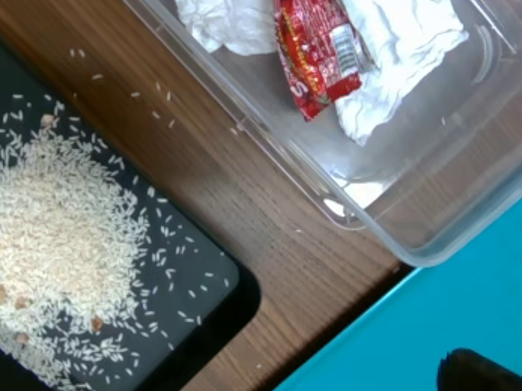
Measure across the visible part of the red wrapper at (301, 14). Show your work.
Physical span ≈ 4.2 cm
Edges: (277, 23), (339, 3)
Apparent span = √((339 - 277)² + (23 - 3)²) = 65 px
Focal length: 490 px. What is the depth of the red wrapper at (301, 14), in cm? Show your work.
Depth = focal length × physical span / apparent span = 490 × 4.2 / 65 = 31.7 cm
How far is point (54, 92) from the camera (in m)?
0.34
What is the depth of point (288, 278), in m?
0.37
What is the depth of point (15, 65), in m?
0.33
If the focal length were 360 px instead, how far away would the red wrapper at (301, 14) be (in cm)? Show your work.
Depth = focal length × physical span / apparent span = 360 × 4.2 / 65 = 23.3 cm
